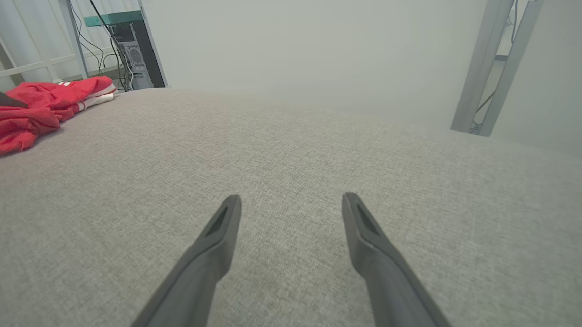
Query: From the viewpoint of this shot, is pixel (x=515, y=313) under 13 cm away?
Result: Yep
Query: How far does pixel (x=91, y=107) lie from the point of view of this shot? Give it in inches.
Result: 14.5
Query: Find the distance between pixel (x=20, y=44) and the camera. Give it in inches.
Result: 67.0
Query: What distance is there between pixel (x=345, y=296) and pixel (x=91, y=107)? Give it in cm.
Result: 44.2
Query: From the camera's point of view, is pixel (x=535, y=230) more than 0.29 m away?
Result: Nope
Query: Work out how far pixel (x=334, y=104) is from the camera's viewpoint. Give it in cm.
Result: 61.4
